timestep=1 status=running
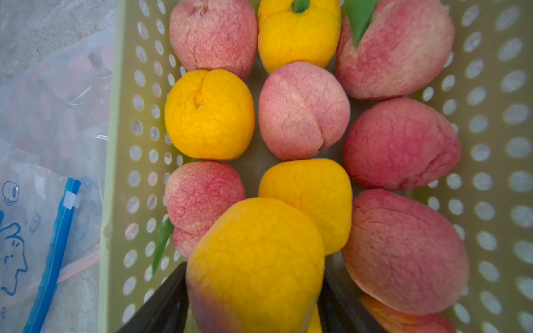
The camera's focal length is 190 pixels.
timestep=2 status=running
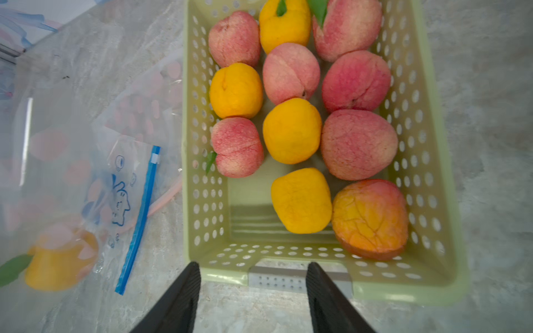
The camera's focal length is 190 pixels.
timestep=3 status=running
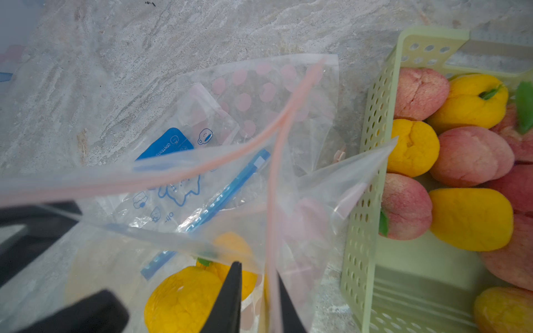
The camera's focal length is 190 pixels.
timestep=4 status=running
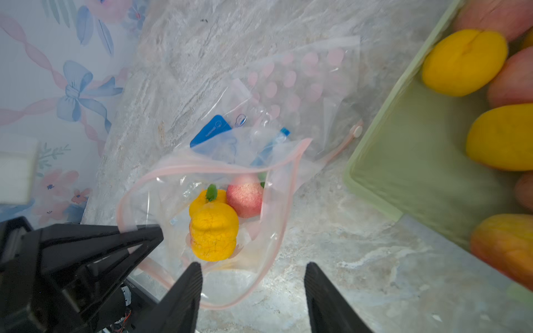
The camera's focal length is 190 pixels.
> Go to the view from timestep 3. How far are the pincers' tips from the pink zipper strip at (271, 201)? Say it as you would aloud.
One hundred sixty-three millimetres
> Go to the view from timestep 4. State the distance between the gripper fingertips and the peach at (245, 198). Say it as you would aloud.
One hundred sixty-four millimetres
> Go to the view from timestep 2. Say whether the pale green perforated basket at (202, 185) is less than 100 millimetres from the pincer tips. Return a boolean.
False
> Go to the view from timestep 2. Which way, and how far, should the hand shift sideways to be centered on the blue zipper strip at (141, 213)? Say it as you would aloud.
Left one hundred eighty-four millimetres
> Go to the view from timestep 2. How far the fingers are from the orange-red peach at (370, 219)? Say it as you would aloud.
One hundred twelve millimetres
